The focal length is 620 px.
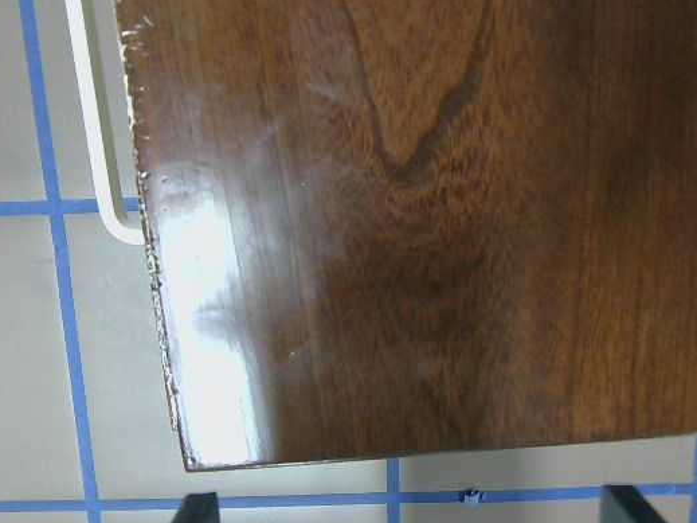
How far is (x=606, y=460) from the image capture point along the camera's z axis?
482mm

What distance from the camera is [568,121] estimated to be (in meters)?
0.233

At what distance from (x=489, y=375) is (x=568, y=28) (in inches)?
5.30

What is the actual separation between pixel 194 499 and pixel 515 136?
169 mm

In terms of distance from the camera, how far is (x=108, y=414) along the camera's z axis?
0.483m

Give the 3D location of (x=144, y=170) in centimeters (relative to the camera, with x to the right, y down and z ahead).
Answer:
(-7.7, -3.5, 23.8)

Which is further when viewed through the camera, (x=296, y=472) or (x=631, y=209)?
(x=296, y=472)

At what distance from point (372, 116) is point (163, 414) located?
33.9 centimetres

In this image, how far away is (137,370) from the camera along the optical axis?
476 mm

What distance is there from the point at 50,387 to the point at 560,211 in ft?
1.346

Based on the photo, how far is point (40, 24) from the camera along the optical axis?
436 mm

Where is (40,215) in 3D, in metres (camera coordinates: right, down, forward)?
(-0.224, -0.033, 0.458)

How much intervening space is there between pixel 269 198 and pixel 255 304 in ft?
0.139

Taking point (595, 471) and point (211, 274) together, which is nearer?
point (211, 274)

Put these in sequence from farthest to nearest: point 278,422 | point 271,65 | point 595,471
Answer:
point 595,471 > point 278,422 > point 271,65

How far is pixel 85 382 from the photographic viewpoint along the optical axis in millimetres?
479

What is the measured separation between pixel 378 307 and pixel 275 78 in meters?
0.095

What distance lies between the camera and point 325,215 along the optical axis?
24.0cm

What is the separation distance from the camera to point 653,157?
235 millimetres

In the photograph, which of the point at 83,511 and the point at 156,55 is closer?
the point at 156,55

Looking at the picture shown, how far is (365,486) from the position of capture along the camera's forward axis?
0.487 m

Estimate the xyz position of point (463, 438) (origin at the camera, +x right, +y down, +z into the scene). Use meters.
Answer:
(0.048, 0.073, 0.255)

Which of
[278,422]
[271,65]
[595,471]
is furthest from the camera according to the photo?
[595,471]
